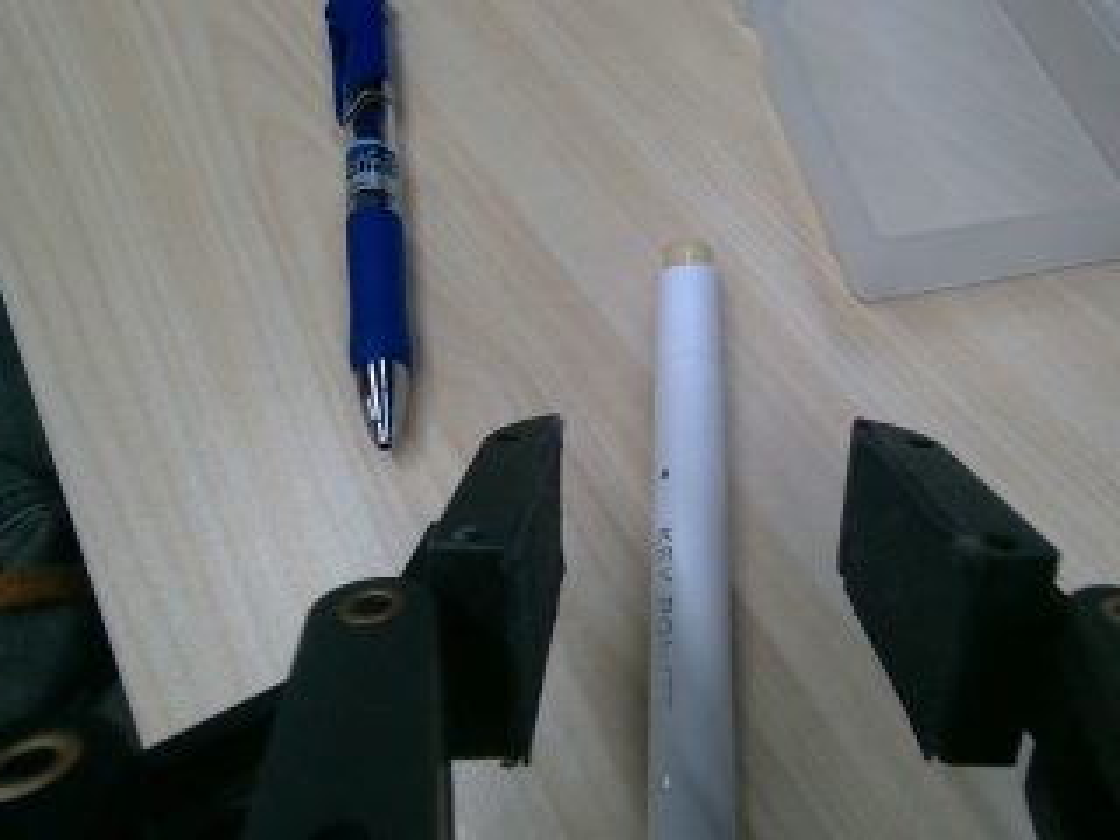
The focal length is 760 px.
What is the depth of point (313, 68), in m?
0.20
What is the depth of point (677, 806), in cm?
10.6
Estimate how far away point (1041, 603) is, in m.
0.07
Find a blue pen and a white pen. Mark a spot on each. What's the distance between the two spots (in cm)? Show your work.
Blue pen: pixel (386, 365), depth ≈ 14.3 cm
White pen: pixel (687, 778), depth ≈ 10.7 cm
Gap across the image ≈ 8.1 cm
Depth gap = 14.3 − 10.7 = 3.6 cm
Straight-line distance = √(gap across the image² + depth gap²) = √(8.1² + 3.6²) = 8.9 cm
